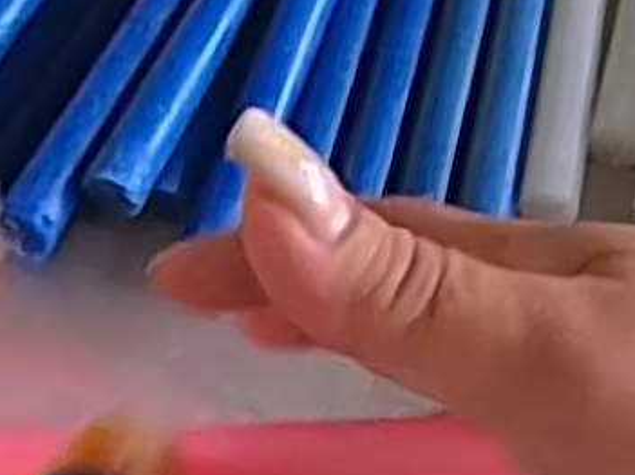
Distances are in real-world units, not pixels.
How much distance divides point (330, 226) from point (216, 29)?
360 mm

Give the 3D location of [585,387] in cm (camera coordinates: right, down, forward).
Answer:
(3.6, 2.0, 17.9)

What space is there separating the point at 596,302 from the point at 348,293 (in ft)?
0.113

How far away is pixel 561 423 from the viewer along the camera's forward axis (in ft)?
0.592

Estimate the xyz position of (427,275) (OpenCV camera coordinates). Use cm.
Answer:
(1.5, 0.5, 18.7)

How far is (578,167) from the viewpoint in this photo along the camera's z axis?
48.9 cm

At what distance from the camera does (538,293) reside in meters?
0.186

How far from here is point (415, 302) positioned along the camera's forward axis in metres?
0.185

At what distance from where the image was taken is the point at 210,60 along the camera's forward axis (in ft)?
1.729

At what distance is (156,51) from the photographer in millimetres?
526

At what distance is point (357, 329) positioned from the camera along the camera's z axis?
186mm

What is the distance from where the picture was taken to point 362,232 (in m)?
0.188

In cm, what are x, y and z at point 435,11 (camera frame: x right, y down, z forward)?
(4.9, -9.3, 54.9)

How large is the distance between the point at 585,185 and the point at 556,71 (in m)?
0.057

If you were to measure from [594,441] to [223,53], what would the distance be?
0.370m

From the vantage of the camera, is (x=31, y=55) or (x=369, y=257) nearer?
(x=369, y=257)

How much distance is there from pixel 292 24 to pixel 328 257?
36.5cm

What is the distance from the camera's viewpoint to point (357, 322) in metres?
0.185

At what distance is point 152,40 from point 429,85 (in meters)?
0.110
